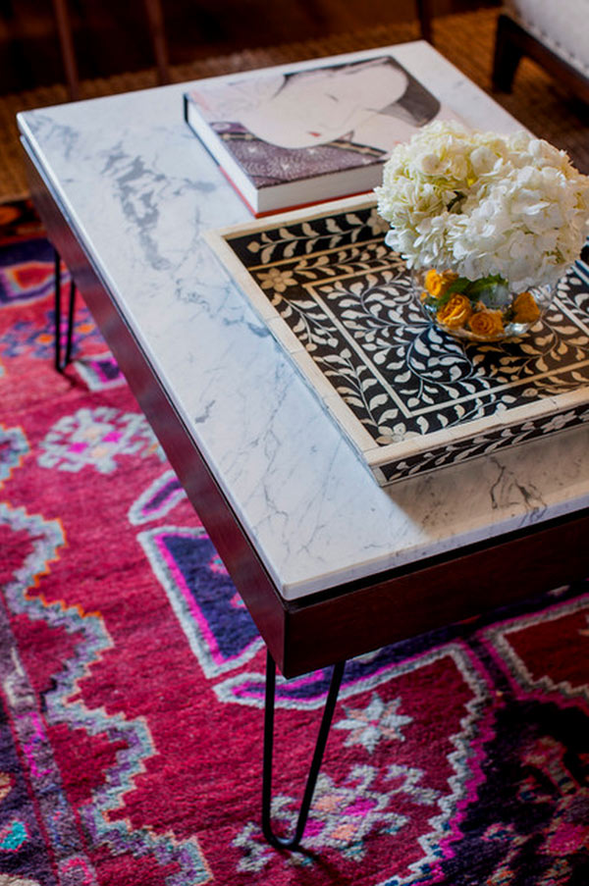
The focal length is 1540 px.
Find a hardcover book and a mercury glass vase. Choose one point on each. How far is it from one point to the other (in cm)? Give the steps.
Hardcover book: pixel (309, 127), depth ≈ 200.1 cm
Mercury glass vase: pixel (479, 305), depth ≈ 167.8 cm
Gap in the image plane ≈ 31.9 cm
Depth gap = 200.1 - 167.8 = 32.3 cm
Straight-line distance = sqrt(gap in the image plane^2 + depth gap^2) = sqrt(31.9^2 + 32.3^2) = 45.4 cm
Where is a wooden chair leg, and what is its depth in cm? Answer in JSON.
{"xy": [506, 55], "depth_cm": 303.2}
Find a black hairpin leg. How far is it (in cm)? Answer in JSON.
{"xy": [315, 758], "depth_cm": 171.6}
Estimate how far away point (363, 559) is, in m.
1.53
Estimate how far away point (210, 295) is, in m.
1.80
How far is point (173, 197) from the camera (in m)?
1.94
